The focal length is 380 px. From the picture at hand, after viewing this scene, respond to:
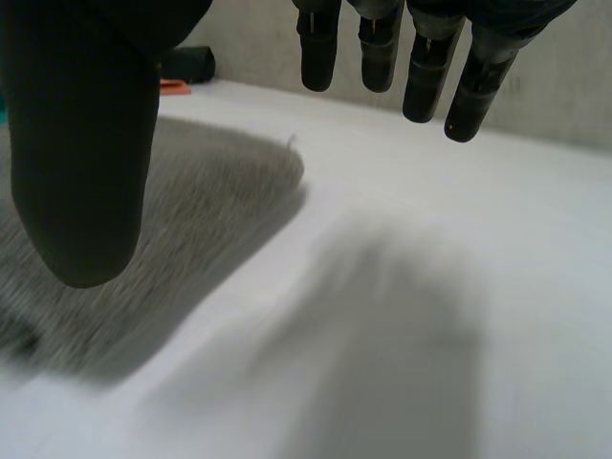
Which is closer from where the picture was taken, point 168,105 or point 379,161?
point 379,161

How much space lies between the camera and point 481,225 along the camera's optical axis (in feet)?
0.949

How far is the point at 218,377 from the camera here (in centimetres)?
15.2

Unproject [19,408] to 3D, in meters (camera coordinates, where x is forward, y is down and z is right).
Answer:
(0.132, 0.065, -0.100)

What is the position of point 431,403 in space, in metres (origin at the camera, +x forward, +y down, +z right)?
(0.150, 0.071, 0.052)

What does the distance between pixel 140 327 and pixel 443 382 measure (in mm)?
134

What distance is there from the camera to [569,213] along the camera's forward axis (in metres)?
0.322

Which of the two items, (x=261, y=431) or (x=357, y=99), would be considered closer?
(x=261, y=431)

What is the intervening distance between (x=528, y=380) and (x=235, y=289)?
0.143 m

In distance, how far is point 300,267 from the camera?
0.730 feet

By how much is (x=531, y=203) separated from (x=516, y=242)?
0.290ft

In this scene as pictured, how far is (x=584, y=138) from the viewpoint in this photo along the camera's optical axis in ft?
1.757

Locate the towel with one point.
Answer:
(181, 220)

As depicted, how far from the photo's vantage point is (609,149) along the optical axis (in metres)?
0.527

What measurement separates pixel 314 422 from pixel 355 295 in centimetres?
7.9

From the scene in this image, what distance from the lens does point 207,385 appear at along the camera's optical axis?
14.8 centimetres

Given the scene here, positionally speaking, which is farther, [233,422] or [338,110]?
[338,110]

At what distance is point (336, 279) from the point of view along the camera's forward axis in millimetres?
215
